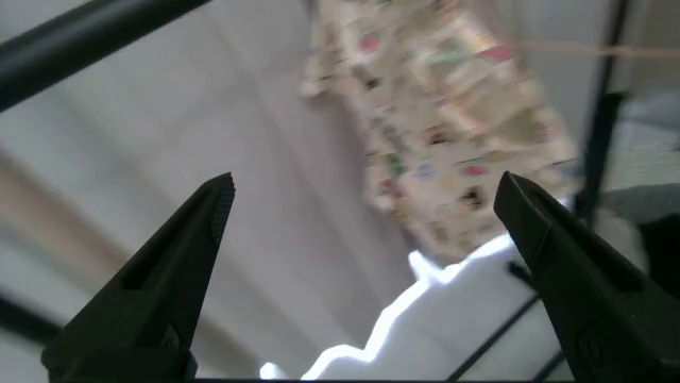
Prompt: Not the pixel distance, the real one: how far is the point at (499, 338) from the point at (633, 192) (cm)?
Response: About 52.2 cm

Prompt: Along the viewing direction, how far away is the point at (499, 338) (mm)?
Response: About 986 mm

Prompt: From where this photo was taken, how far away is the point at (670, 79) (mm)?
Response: About 1227 mm

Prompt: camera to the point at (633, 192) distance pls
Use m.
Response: About 0.864 m

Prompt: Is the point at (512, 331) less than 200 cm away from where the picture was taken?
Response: Yes

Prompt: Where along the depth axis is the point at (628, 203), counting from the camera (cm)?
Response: About 89.2 cm

